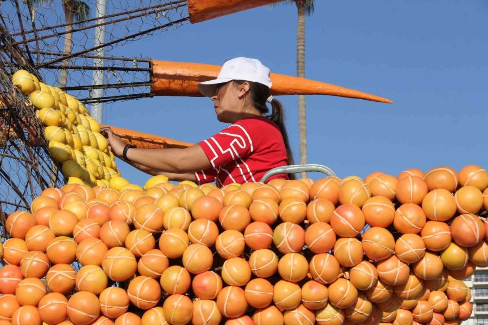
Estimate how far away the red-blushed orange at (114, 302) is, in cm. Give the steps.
Endpoints: (113, 286), (113, 318)
Actual span ≈ 11.5 cm
Span in pixels = 318 - 286 = 32 px
Focal length ≈ 610 px
Distance = focal length × actual span / span in pixels = 610 × 11.5 / 32 = 219.2 cm
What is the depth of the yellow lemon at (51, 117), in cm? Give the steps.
Endpoints: (37, 117), (62, 117)
Actual span ≈ 14.3 cm
Span in pixels = 62 - 37 = 25 px
Distance = focal length × actual span / span in pixels = 610 × 14.3 / 25 = 348.9 cm
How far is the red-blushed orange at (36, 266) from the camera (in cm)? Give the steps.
Endpoints: (20, 266), (49, 266)
Actual span ≈ 11.2 cm
Span in pixels = 49 - 20 = 29 px
Distance = focal length × actual span / span in pixels = 610 × 11.2 / 29 = 235.6 cm
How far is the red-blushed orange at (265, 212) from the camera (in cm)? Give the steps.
Endpoints: (249, 210), (278, 210)
Actual span ≈ 10.9 cm
Span in pixels = 278 - 249 = 29 px
Distance = focal length × actual span / span in pixels = 610 × 10.9 / 29 = 229.3 cm
